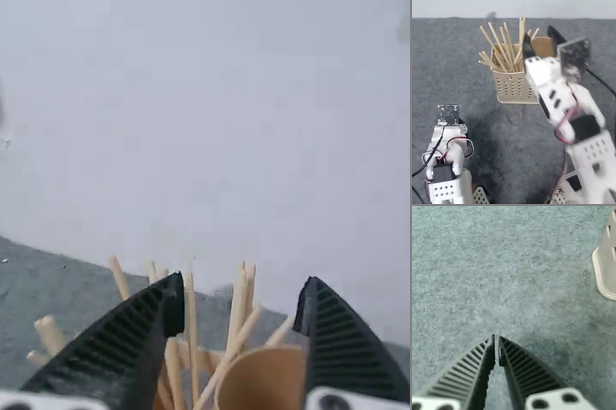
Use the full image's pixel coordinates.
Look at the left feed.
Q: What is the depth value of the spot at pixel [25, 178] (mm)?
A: 583 millimetres.
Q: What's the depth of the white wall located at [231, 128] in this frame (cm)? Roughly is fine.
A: 43 centimetres.
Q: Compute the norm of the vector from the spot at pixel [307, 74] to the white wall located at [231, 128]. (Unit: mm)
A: 99 millimetres.
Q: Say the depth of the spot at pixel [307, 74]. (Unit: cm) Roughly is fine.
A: 37 centimetres.
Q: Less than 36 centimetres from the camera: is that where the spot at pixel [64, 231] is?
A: No.
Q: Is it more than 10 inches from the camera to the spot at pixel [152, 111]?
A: Yes.
